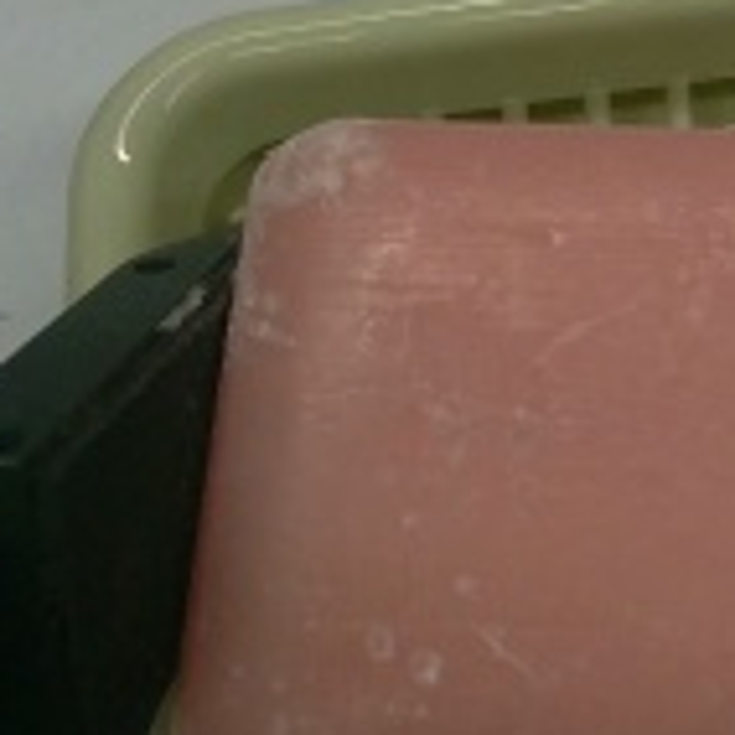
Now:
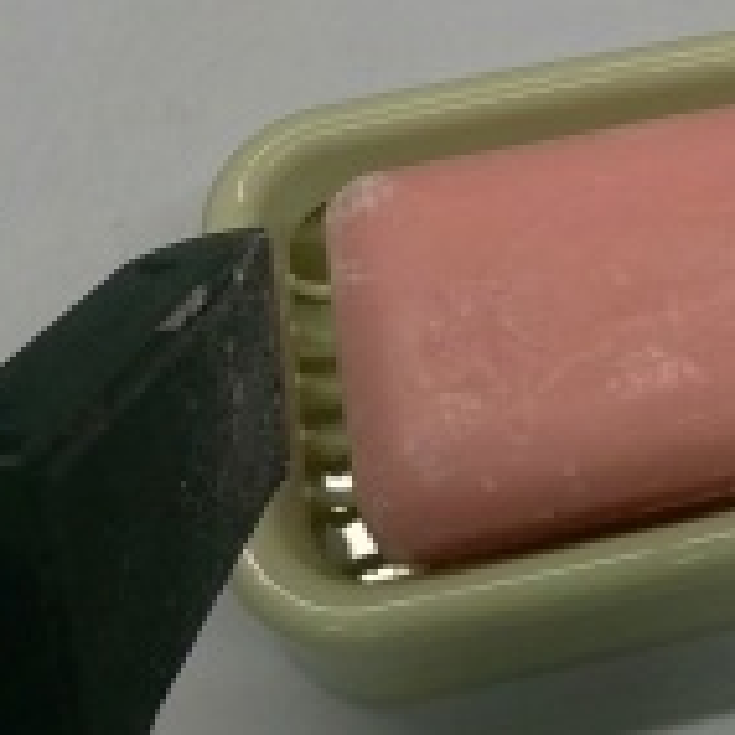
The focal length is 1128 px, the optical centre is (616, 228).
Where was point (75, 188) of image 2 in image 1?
out of view
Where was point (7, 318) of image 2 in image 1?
out of view
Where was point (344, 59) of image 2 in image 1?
out of view
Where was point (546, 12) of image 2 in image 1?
out of view
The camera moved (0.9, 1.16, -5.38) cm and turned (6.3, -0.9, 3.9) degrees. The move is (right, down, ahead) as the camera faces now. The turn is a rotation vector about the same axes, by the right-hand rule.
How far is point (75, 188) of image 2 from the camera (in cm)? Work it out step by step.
In image 1: out of view, so can't triangulate
Estimated depth: about 21.0 cm
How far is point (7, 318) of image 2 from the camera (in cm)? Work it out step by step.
In image 1: out of view, so can't triangulate
Estimated depth: about 19.7 cm
